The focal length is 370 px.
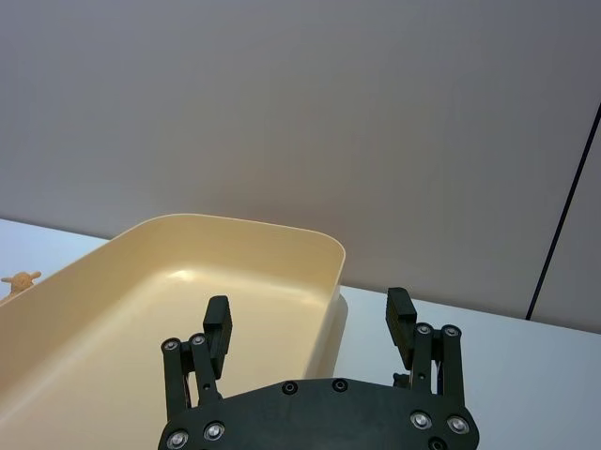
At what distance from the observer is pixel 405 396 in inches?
4.40

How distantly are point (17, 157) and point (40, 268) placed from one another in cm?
18.9

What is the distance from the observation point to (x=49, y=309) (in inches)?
13.13

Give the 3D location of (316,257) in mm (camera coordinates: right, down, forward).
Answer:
(19, 37, 424)

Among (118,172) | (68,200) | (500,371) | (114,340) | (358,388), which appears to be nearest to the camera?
(358,388)

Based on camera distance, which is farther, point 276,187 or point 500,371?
point 276,187

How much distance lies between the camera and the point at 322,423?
10.5 cm

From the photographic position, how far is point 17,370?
0.311m

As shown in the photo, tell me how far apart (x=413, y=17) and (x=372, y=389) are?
0.326 m

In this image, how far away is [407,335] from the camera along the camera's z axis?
15.5 centimetres

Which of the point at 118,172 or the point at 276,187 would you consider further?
the point at 118,172

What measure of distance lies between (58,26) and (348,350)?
0.501 meters

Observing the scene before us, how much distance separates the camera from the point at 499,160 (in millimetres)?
355

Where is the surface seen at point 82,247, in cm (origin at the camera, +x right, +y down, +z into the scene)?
(-32.7, 3.4, 55.1)

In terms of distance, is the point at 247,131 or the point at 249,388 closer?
the point at 249,388

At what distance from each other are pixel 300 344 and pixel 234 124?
25.5 cm

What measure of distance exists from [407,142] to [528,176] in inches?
4.69

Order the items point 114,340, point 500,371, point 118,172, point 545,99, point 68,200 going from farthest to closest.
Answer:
point 68,200 → point 118,172 → point 114,340 → point 500,371 → point 545,99

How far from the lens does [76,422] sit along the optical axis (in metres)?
0.295

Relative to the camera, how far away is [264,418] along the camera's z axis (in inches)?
4.24

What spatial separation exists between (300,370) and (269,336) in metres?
0.055

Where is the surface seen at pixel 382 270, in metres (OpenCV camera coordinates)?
(0.100, 0.055, 0.448)

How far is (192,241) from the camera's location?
1.532 feet
